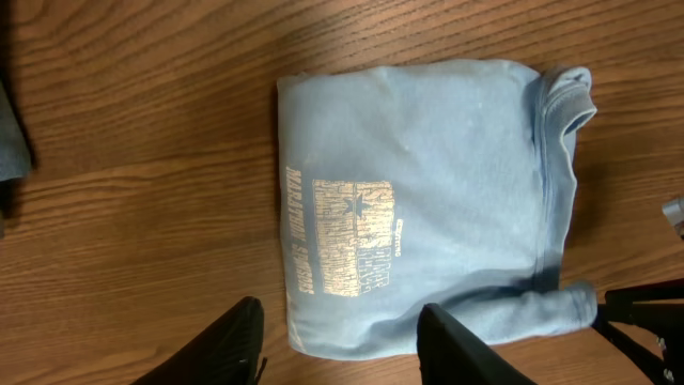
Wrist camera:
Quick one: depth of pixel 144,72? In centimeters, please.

Estimated at 22.4 cm.

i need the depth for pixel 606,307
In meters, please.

The depth is 0.241 m.

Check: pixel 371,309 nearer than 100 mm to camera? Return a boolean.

false

